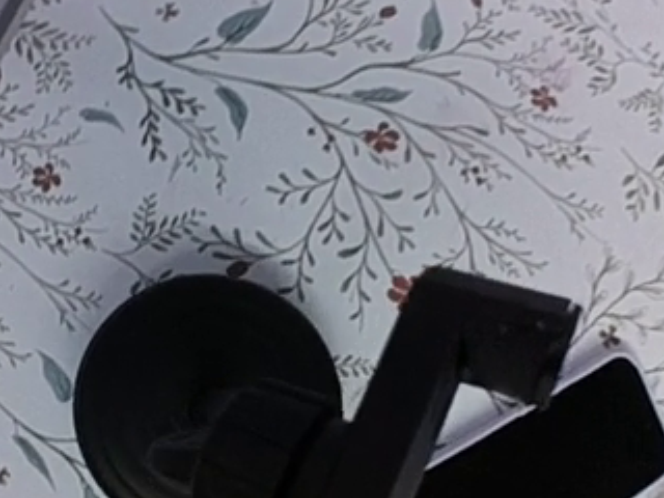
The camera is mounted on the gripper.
### Estimate the extra distance from the camera to the surface at 407,160 compared with the surface at 295,436. I need it in cm. Answer in a sentence.
From the viewpoint, the surface at 407,160 is farther than the surface at 295,436 by approximately 23.9 cm.

### Tell me the distance from the viewpoint to the surface at 540,463. I need it in cm. Answer in a sentence.
As far as I can tell, the surface at 540,463 is 31.6 cm from the camera.

### What's the camera's distance to the surface at 291,420 in cm? Answer in a sentence.
From the viewpoint of this photo, the surface at 291,420 is 10.4 cm away.

### Between the surface at 293,52 and the surface at 459,260, what's the distance in cm? Answer in a sentence.
The straight-line distance between the surface at 293,52 and the surface at 459,260 is 13.0 cm.

### how far apart the surface at 291,420 and the surface at 407,160
I need it in cm. Answer in a sentence.
Taking depth into account, the surface at 291,420 and the surface at 407,160 are 25.0 cm apart.

